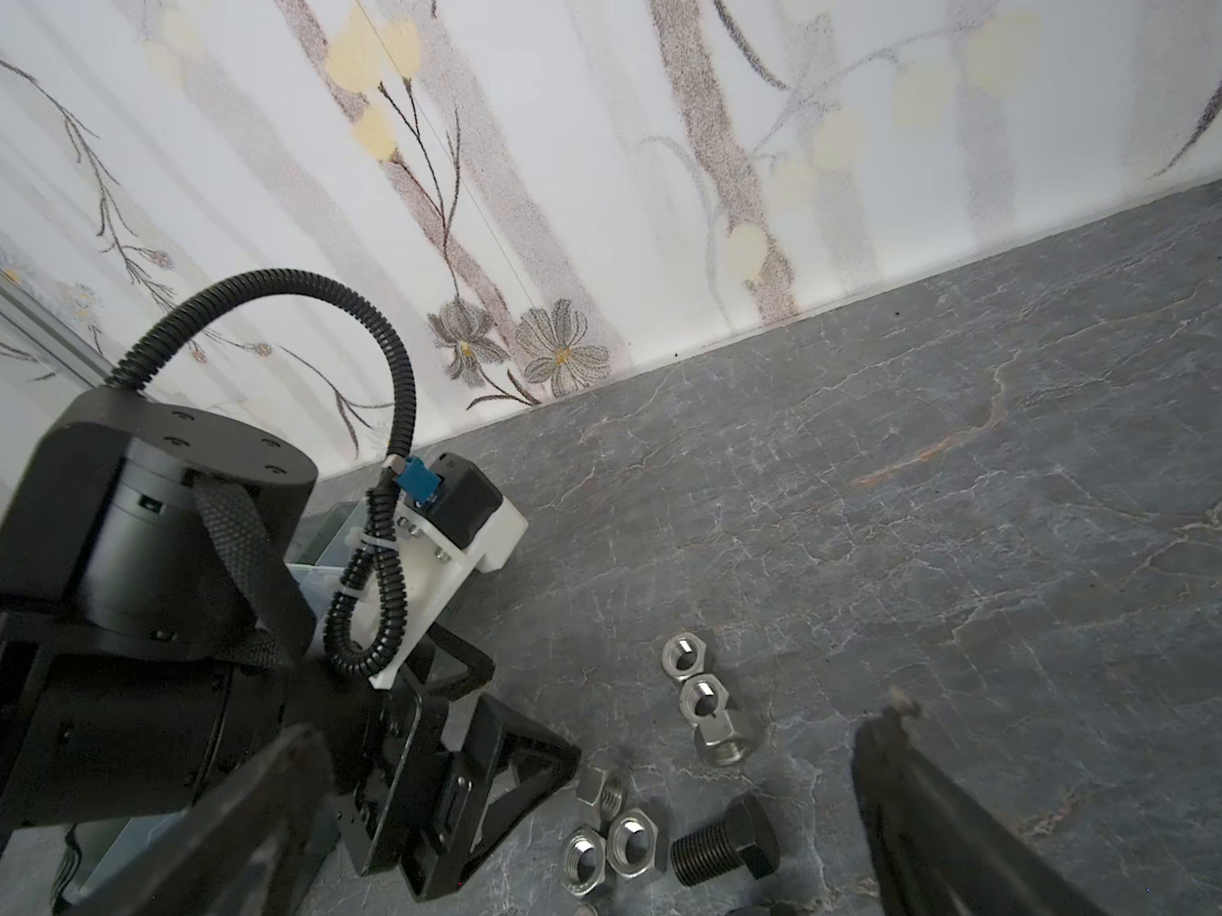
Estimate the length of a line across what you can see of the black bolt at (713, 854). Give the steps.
Physical size ~ 4.4 cm
Endpoints: (675, 874), (772, 826)
Size in the image = sqrt((772 - 675)**2 + (874 - 826)**2) = 108 px
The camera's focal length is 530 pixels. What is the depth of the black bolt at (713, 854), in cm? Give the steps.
Distance from the camera = focal length * physical size / size in the image = 530 * 4.4 / 108 = 21.6 cm
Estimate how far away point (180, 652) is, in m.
0.156
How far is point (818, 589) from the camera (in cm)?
27.9
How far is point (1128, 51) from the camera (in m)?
0.328
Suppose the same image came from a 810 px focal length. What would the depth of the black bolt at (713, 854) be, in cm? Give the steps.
Distance from the camera = focal length * physical size / size in the image = 810 * 4.4 / 108 = 33.0 cm
